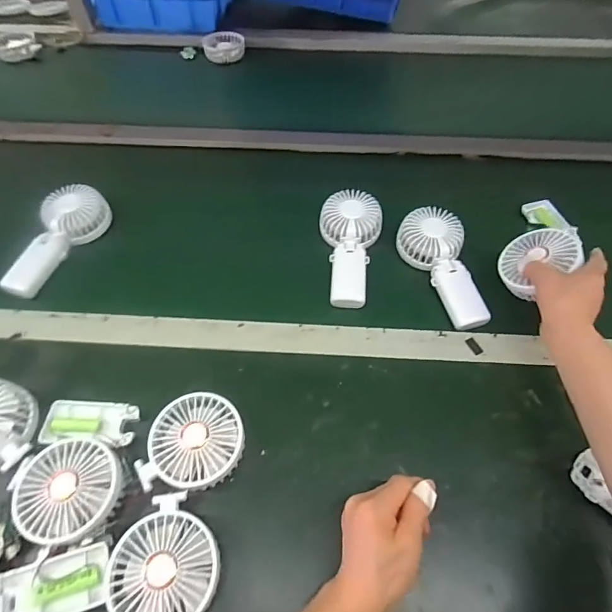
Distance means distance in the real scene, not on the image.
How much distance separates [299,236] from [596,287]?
1.518 ft

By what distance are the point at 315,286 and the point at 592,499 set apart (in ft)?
1.603

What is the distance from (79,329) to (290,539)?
0.345 metres

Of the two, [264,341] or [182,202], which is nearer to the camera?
[264,341]

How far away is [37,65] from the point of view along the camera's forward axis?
0.984 metres

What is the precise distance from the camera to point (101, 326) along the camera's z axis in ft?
1.709

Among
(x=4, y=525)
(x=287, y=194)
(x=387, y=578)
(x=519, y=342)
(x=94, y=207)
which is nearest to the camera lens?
(x=387, y=578)

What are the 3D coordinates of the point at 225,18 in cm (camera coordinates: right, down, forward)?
(-19.1, -68.2, 101.0)

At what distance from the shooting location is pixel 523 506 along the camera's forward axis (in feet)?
1.324

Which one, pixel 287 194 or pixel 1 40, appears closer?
pixel 287 194

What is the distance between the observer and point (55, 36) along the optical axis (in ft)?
3.226

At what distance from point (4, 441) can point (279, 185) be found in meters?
0.557

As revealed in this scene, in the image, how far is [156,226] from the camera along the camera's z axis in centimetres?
75.4

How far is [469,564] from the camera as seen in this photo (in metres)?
0.380

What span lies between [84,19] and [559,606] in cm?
129.5

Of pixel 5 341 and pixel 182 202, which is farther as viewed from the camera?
pixel 182 202

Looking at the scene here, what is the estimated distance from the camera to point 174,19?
39.21 inches

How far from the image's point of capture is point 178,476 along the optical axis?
0.383 meters

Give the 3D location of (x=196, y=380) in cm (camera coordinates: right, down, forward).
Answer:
(-12.4, 8.5, 48.1)

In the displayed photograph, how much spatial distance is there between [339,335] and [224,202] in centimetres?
39.4

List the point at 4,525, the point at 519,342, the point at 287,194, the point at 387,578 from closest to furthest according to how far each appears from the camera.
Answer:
the point at 387,578
the point at 4,525
the point at 519,342
the point at 287,194

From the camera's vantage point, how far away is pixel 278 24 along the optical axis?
1030 mm

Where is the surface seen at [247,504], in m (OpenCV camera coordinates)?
(-0.056, 0.192, 0.411)
